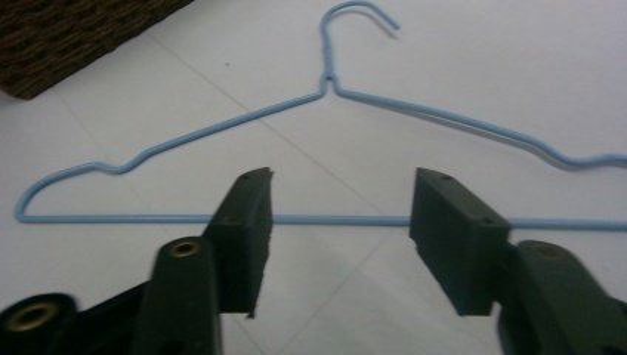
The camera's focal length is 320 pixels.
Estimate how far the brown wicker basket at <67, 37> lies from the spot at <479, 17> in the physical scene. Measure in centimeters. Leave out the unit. 33.1
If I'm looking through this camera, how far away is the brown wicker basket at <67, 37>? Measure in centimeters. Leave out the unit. 25.9
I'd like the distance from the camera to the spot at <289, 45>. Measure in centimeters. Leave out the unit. 26.2
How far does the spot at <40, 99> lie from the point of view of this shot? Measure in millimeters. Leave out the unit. 263
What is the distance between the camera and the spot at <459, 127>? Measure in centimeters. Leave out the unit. 20.1
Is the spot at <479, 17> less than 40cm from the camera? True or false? true
